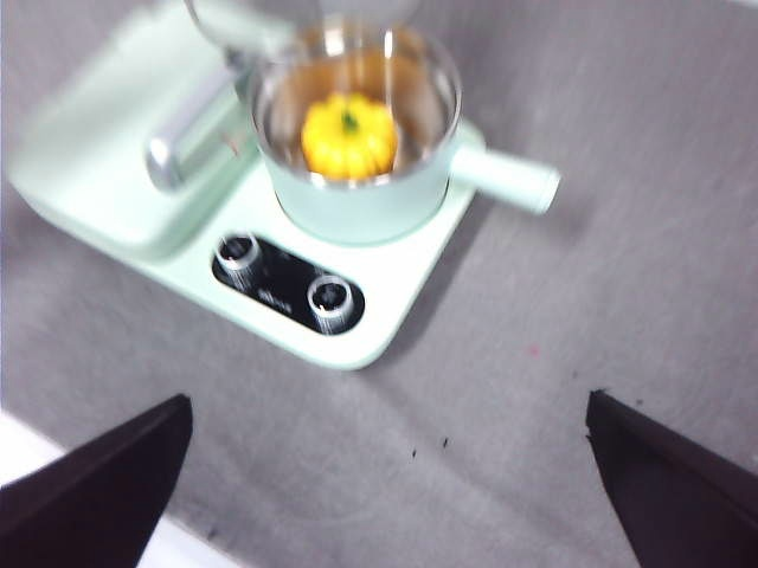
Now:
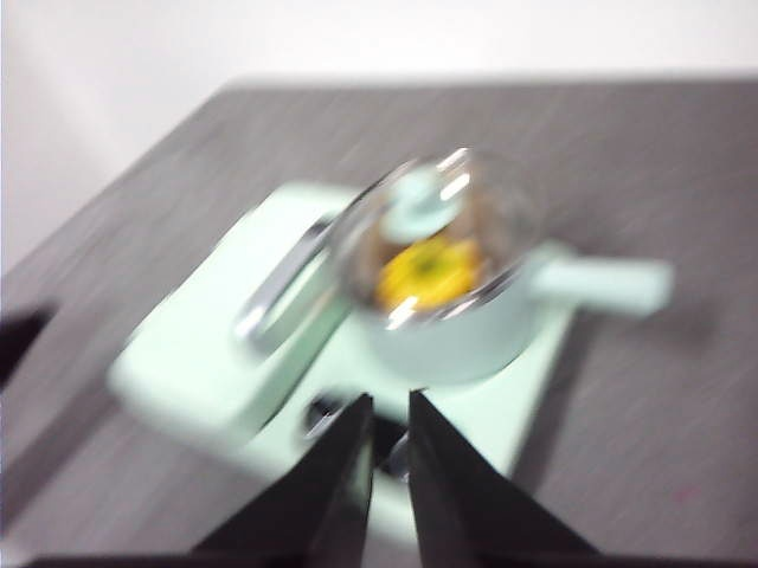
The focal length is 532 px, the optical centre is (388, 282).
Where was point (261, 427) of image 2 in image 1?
[167, 260]
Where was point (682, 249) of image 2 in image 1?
[578, 149]
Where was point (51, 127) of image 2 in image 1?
out of view
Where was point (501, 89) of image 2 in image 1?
out of view
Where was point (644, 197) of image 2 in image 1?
[559, 90]
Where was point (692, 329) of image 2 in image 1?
[565, 224]
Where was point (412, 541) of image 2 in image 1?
[302, 371]
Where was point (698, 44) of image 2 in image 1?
out of view
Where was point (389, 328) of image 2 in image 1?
[309, 189]
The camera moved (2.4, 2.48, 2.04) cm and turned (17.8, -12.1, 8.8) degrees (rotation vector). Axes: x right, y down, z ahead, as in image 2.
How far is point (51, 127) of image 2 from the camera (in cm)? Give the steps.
In image 1: out of view, so can't triangulate
Estimated depth ≈ 126.9 cm
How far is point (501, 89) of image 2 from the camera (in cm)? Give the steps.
In image 1: out of view, so can't triangulate
Estimated depth ≈ 77.4 cm
